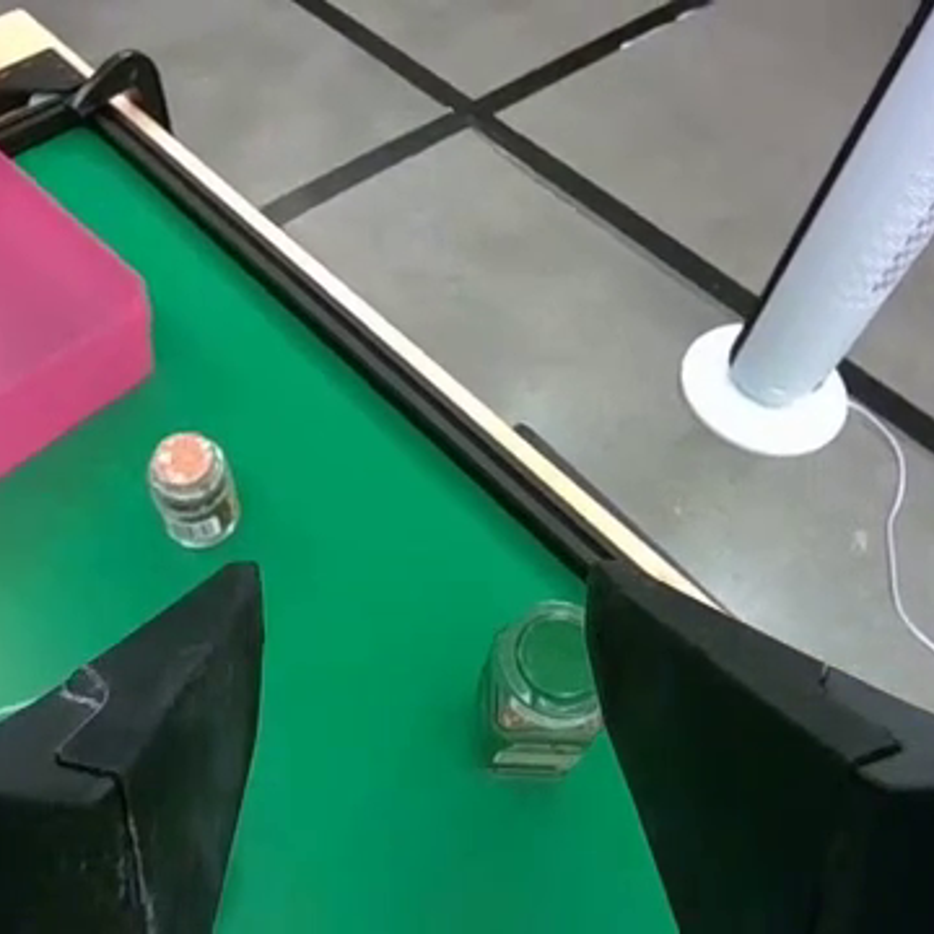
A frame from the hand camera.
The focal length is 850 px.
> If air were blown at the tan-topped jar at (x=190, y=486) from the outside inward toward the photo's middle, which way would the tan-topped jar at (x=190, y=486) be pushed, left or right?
right
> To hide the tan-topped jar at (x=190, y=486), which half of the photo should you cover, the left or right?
left
